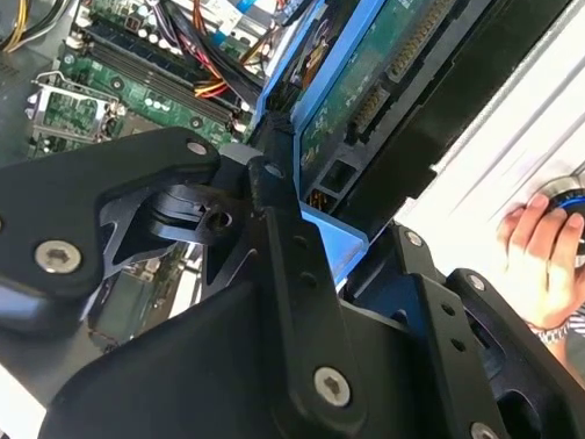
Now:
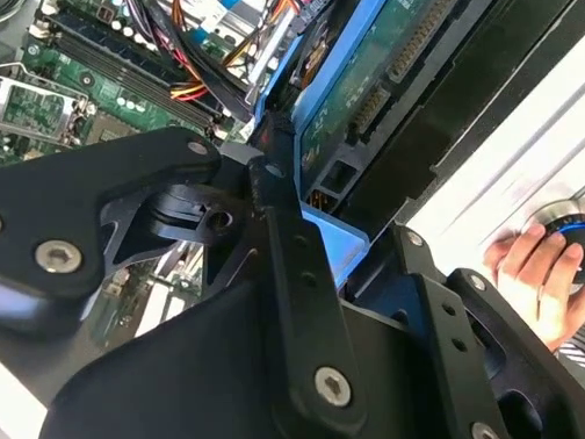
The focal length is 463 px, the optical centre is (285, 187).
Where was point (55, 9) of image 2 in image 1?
[88, 22]
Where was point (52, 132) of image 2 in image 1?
[87, 134]
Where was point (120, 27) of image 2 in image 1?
[145, 34]
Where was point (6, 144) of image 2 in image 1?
[46, 146]
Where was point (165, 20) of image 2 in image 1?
[188, 26]
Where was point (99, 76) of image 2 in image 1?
[128, 80]
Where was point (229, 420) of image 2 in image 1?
on the gripper
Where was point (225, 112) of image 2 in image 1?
[244, 106]
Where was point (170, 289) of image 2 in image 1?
[197, 276]
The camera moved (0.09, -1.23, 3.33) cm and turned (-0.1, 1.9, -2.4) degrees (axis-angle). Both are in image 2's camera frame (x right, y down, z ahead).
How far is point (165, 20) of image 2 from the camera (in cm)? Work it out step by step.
In image 1: (188, 26)
Lens distortion: small
With the camera's turn undone = (188, 26) rotated by (0.1, -1.9, 2.4) degrees = (179, 20)
Shift in x = 179 - 165 = 14 px
Pixels from centre = 179 - 285 = -106 px
Depth = (focal length * move right - pixels from centre * move ahead) / shift = (463 * 0.09 - (-106) * 3.33) / 14 = (41.67 - (-352.98)) / 14 = 394.65 / 14 = 28.2 cm
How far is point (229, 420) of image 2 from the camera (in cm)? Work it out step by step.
In image 1: it moves with the camera, so can't triangulate
Depth by eye: about 5.9 cm
